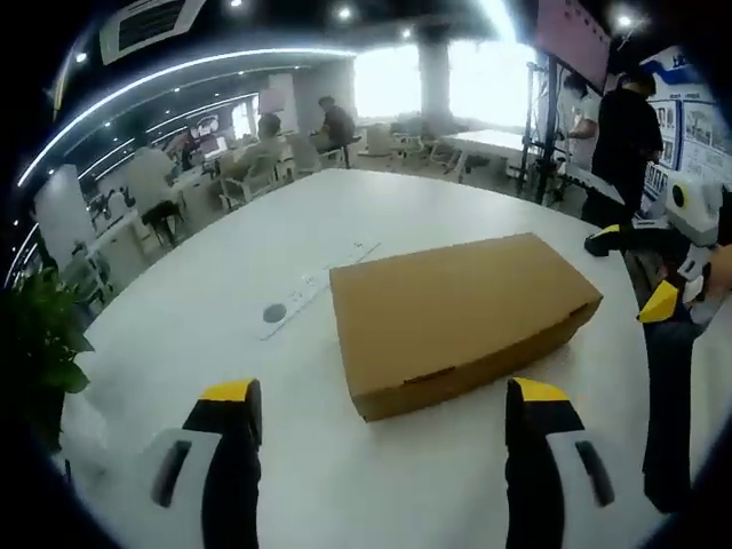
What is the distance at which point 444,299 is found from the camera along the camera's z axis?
224mm

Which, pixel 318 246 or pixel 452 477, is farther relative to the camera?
pixel 318 246

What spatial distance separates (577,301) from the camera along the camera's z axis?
19.7 centimetres

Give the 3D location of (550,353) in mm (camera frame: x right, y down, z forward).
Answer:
(232, 100, 254)

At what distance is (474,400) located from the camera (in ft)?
0.75

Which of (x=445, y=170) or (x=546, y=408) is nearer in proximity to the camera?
(x=546, y=408)

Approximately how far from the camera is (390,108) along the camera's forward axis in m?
3.70

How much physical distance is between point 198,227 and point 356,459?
2.90 m

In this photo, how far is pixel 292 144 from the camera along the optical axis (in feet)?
8.18

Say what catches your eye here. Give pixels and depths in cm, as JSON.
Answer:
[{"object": "plain brown cardboard shoe box", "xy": [458, 309], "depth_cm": 21.3}, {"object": "small grey disc", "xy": [275, 312], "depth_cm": 35.6}, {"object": "white strip", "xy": [315, 286], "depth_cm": 39.7}, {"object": "round white table", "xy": [229, 373], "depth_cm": 26.9}]

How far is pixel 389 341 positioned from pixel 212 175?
293.3 cm

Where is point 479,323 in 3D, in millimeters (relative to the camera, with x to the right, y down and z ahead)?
(89, 39, 198)

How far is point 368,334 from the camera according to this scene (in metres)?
0.20

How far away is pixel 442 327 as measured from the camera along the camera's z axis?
19.9 cm

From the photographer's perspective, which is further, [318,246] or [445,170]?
[445,170]

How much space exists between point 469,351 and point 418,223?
16.19 inches

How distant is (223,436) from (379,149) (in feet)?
14.78

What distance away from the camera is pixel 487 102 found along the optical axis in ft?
9.72
